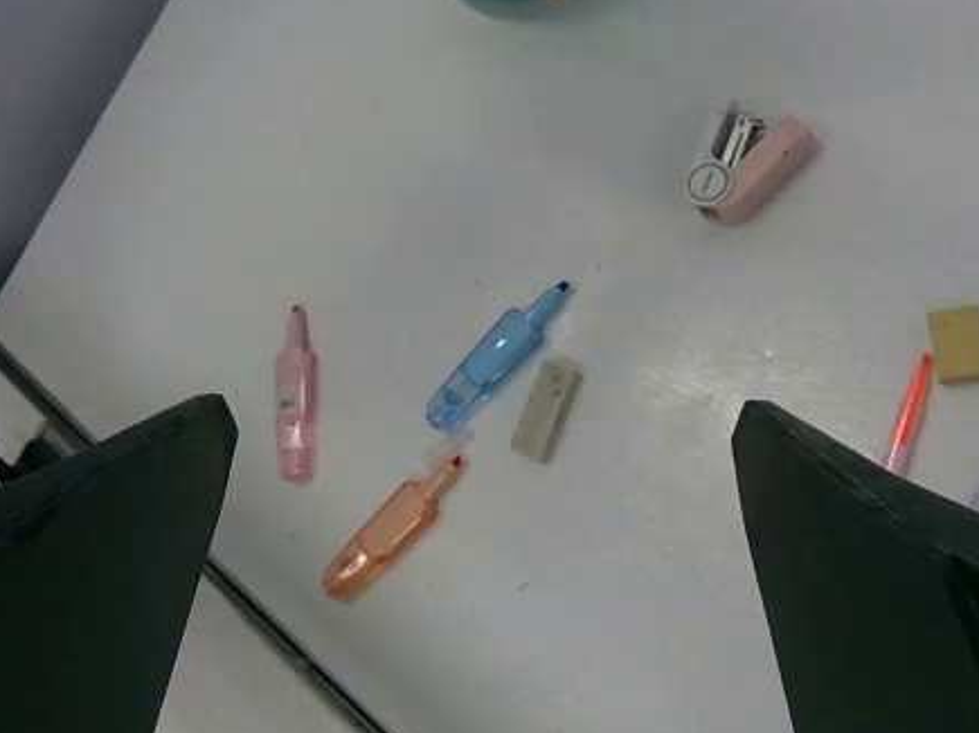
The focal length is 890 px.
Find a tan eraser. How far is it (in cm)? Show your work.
Position in the image: (955, 329)
Edges: (955, 310), (966, 378)
Span in pixels = √((966 - 955)² + (378 - 310)²) = 69 px
Physical span ≈ 3.2 cm
Distance from the camera = focal length × physical span / span in pixels = 890 × 3.2 / 69 = 41.3 cm
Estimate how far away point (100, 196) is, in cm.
73.4
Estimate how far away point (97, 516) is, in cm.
10.3
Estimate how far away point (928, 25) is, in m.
0.46
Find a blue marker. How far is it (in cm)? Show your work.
Position in the image: (516, 336)
Edges: (431, 424), (568, 281)
Span in pixels = √((568 - 431)² + (424 - 281)²) = 198 px
Physical span ≈ 11.4 cm
Distance from the camera = focal length × physical span / span in pixels = 890 × 11.4 / 198 = 51.2 cm
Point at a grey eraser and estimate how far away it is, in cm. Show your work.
Position in the image: (554, 385)
Edges: (527, 458), (565, 359)
Span in pixels = √((565 - 527)² + (458 - 359)²) = 106 px
Physical span ≈ 5.8 cm
Distance from the camera = focal length × physical span / span in pixels = 890 × 5.8 / 106 = 48.7 cm
